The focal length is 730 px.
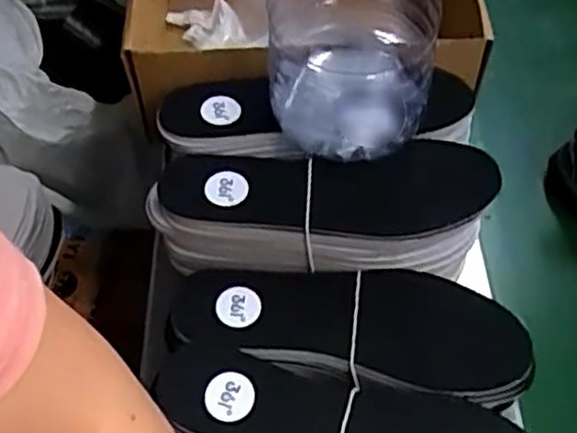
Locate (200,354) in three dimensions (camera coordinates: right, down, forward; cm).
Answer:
(-5.1, 7.9, 42.3)

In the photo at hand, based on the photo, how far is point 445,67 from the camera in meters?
0.50

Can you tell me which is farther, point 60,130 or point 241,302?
point 60,130

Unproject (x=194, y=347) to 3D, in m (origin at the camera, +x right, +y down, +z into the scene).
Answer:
(-0.055, 0.076, 0.426)

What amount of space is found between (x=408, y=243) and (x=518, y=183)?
19.4 centimetres

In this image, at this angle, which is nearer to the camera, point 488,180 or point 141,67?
point 488,180

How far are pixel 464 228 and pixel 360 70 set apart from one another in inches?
5.17

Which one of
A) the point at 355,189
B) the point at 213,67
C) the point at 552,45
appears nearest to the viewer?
the point at 355,189

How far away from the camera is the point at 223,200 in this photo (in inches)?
17.70

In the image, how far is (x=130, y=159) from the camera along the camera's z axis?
0.98m

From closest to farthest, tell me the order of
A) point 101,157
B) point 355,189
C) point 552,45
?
point 355,189, point 552,45, point 101,157

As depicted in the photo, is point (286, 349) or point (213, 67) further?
point (213, 67)

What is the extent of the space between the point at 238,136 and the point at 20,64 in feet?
2.24

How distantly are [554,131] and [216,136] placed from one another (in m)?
0.30

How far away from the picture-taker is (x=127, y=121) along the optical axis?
0.99m

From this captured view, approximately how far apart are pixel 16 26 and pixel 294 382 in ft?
2.87

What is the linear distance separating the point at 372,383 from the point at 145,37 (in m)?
0.36

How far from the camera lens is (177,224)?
45.0 centimetres

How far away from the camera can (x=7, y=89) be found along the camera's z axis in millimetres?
988

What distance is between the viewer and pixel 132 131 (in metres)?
0.98

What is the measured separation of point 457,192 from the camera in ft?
1.47

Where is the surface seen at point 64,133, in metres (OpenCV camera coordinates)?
(-0.312, -0.116, 1.015)

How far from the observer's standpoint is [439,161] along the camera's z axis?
18.38 inches
